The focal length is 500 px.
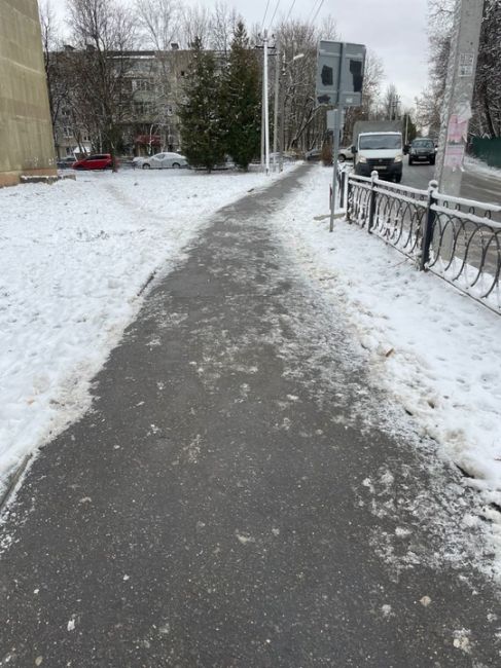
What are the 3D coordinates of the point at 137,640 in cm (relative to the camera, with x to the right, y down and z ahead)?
(-48, 129, 209)

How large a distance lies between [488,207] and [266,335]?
270cm

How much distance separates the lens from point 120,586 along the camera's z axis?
7.69 feet

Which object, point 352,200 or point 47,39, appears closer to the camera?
point 352,200

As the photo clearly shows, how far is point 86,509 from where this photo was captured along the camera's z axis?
9.39ft

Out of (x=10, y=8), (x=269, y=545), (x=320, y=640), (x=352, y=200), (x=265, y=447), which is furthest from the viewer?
(x=10, y=8)

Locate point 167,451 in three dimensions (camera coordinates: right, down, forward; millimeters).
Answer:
(-569, 804, 3381)

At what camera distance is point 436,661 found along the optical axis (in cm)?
199

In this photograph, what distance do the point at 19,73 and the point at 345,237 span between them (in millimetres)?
20533

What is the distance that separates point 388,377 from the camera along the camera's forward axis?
4375mm

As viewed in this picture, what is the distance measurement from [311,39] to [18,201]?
52.0 metres

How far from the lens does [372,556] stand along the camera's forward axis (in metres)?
2.50

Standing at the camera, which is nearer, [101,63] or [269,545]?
[269,545]

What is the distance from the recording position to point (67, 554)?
100 inches

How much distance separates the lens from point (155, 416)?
382 cm

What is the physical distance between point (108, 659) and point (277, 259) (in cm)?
751

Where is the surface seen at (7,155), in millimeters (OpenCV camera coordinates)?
(-10603, -7795, 21641)

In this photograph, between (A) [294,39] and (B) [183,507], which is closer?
(B) [183,507]

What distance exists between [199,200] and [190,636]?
17.1m

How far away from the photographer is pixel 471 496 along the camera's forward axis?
2898mm

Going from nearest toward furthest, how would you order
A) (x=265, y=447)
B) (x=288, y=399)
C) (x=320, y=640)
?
(x=320, y=640), (x=265, y=447), (x=288, y=399)

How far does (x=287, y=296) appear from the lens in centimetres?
681

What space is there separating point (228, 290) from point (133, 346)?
227cm
